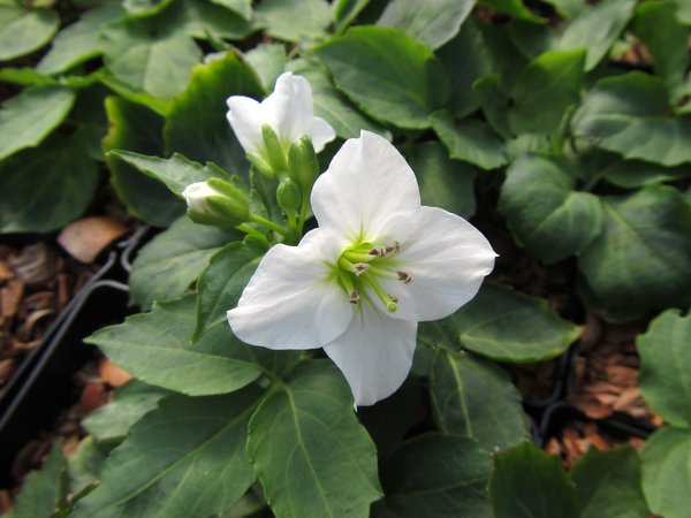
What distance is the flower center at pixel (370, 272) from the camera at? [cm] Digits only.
14.9
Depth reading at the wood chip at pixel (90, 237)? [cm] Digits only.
23.0
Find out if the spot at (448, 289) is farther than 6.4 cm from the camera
Yes
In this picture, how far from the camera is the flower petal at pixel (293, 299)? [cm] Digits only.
14.0
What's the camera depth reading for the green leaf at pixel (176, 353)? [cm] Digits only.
16.4
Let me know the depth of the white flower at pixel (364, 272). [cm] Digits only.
14.5
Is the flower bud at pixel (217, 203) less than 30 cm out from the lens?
Yes
